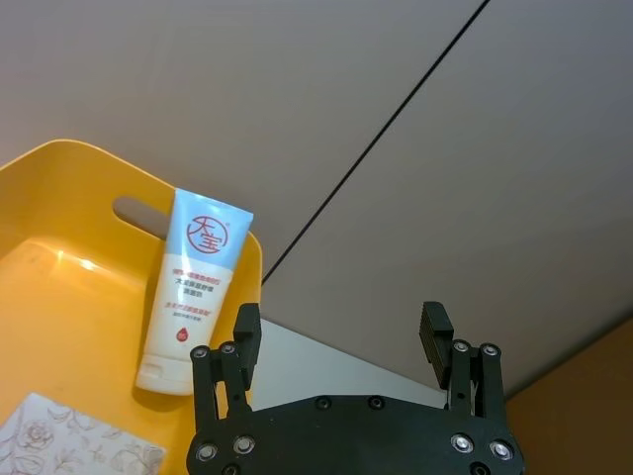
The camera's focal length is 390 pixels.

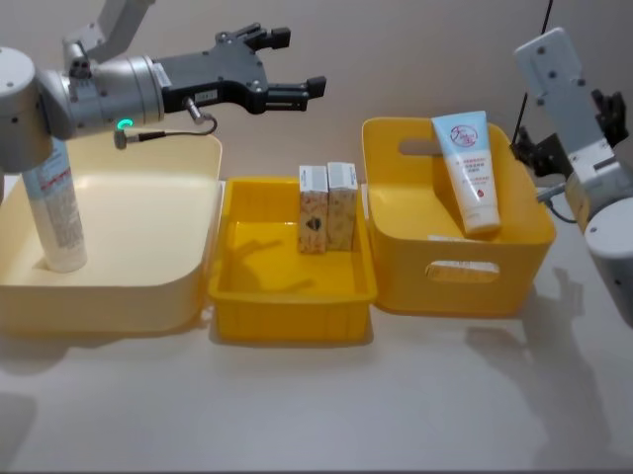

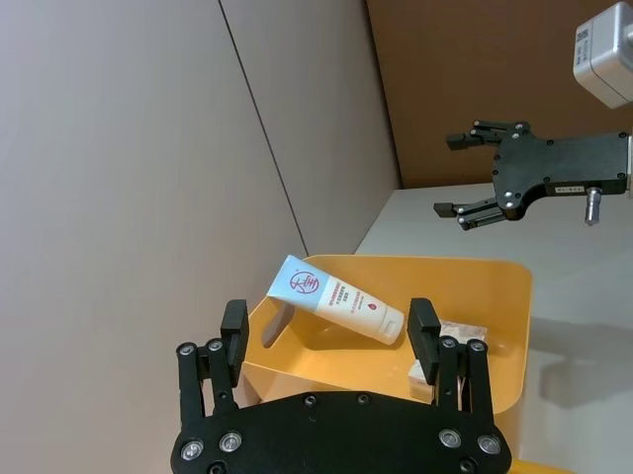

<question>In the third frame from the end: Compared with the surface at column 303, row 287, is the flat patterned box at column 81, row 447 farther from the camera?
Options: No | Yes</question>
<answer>No</answer>
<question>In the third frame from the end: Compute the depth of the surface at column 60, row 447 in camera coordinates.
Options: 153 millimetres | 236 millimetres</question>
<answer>236 millimetres</answer>
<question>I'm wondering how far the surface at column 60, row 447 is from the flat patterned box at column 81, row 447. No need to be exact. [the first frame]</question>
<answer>11 millimetres</answer>
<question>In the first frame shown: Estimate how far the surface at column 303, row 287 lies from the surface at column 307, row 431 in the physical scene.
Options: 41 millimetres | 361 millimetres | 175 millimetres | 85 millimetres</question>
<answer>361 millimetres</answer>
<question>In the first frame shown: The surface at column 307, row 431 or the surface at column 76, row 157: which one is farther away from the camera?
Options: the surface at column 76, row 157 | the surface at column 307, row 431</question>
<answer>the surface at column 76, row 157</answer>
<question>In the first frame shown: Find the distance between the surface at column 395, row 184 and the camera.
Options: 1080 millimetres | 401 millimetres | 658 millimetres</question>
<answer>401 millimetres</answer>
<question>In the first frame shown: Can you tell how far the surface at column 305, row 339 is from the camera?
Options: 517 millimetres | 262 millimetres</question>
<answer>517 millimetres</answer>
